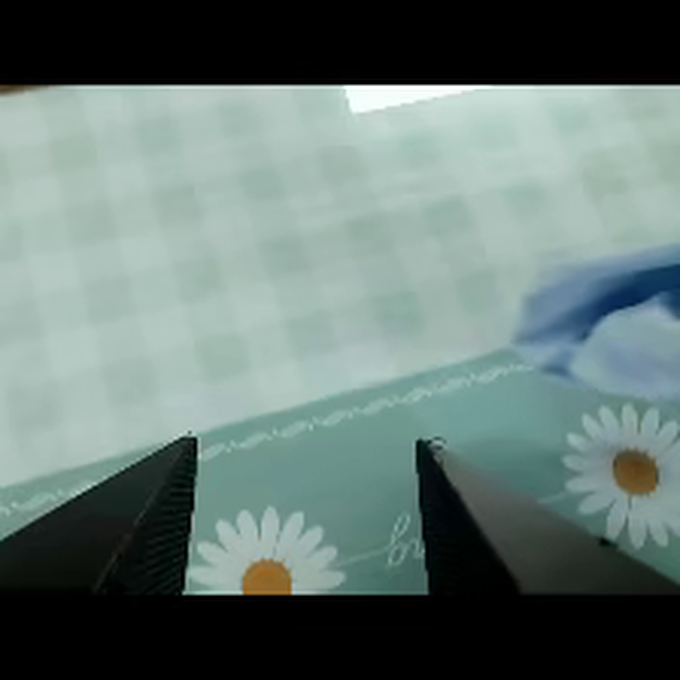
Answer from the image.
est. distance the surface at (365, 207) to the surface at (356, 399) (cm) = 17.8
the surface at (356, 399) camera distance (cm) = 59.9
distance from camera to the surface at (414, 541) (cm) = 56.6
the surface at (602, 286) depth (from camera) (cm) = 64.6
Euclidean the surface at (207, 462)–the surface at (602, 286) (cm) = 37.5
